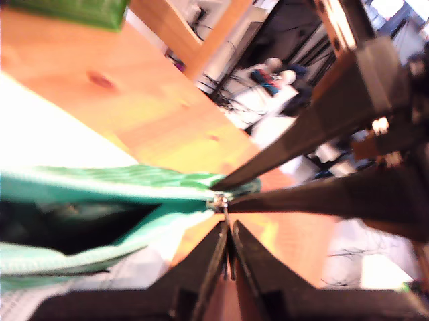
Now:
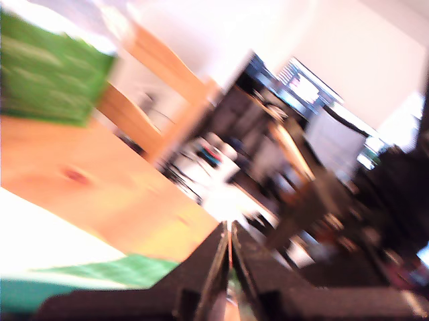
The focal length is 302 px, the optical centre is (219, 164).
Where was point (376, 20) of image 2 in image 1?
out of view
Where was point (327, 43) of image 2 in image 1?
out of view
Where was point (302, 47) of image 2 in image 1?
out of view
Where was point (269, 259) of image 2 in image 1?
on the gripper
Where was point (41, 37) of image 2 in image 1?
out of view
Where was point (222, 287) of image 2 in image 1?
on the gripper
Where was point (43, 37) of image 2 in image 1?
out of view
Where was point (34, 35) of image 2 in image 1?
out of view
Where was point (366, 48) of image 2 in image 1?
out of view
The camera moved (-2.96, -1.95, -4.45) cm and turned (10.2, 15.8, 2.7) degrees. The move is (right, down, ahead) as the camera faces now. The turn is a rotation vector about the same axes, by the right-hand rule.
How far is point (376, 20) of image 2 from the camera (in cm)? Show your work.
Match in image 1: out of view, so can't triangulate
Depth ≈ 284.6 cm
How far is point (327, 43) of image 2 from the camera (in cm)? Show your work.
Match in image 1: out of view, so can't triangulate
Depth ≈ 290.2 cm
